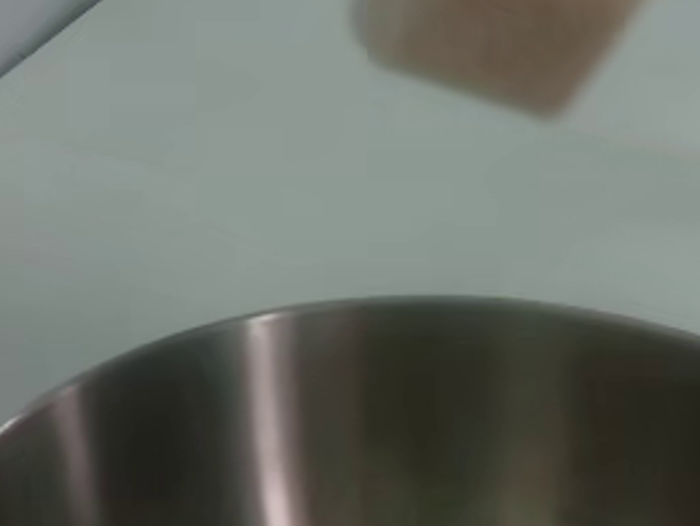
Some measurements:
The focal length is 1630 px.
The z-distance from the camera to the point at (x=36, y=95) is 28.7 inches.
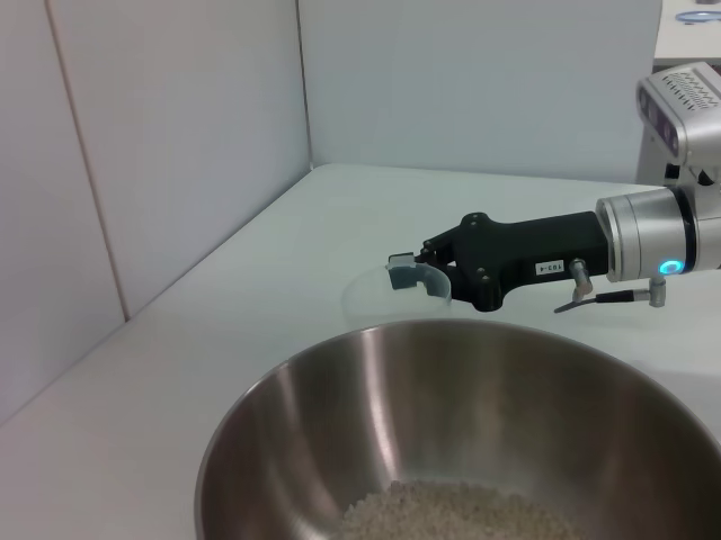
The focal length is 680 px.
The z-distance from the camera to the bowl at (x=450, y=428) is 15.8 inches.
